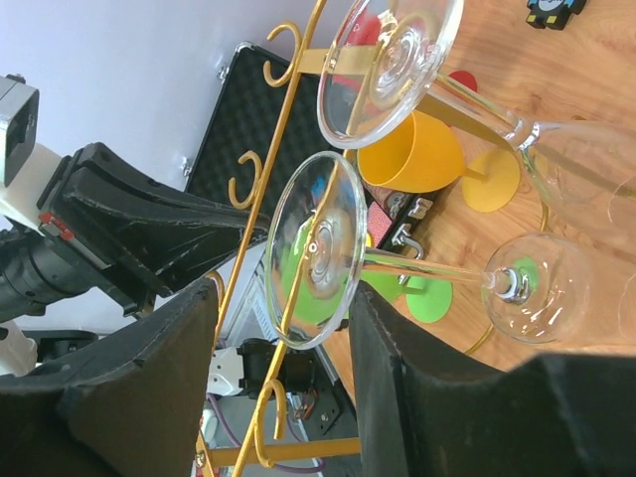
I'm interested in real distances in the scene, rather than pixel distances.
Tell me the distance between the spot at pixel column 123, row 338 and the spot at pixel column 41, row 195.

0.186 m

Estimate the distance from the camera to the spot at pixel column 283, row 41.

0.686 m

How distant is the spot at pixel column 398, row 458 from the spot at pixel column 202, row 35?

0.699 m

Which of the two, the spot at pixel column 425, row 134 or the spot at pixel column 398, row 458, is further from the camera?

the spot at pixel column 425, row 134

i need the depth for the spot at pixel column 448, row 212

0.548 m

